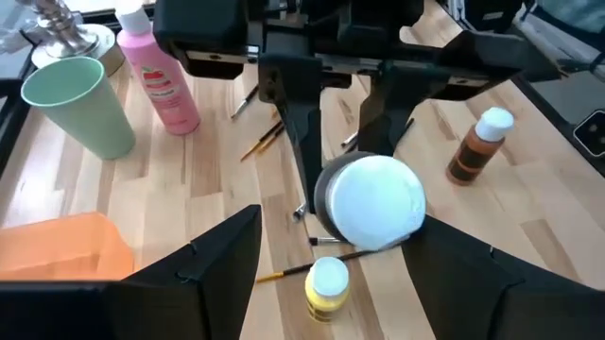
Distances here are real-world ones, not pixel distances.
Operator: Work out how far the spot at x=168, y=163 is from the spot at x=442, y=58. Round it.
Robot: 34 centimeters
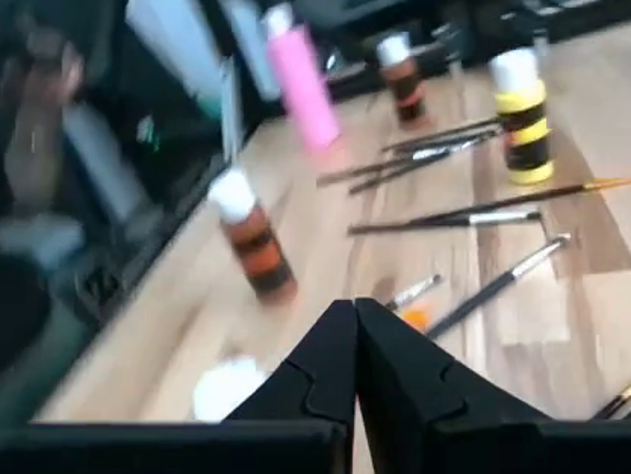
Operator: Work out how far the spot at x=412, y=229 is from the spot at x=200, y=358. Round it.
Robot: 19 centimeters
